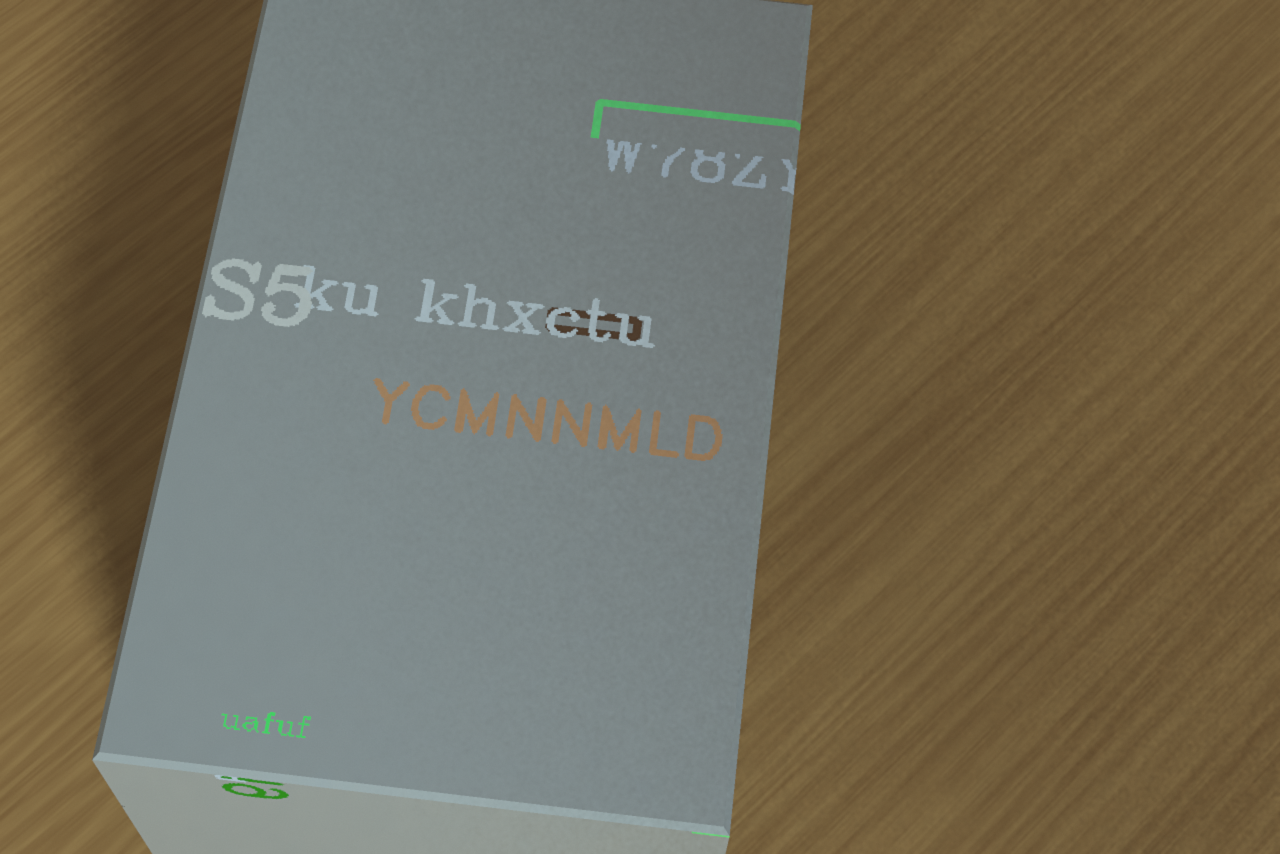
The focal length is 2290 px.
distance camera to the surface at column 786, row 386 (m) = 0.360
the surface at column 30, row 70 observed depth (m) = 0.381
line length the surface at column 933, row 267 to the surface at column 30, row 70 (m) = 0.153
camera depth of the surface at column 409, row 251 (m) = 0.294
nearer to lens (the surface at column 111, row 805 / the surface at column 1117, row 146) = surface at column 111, row 805
the surface at column 257, row 443 depth (m) = 0.282
distance from camera to the surface at column 933, row 267 (m) = 0.370
the surface at column 257, row 443 ↔ the surface at column 111, row 805 distance (m) = 0.075
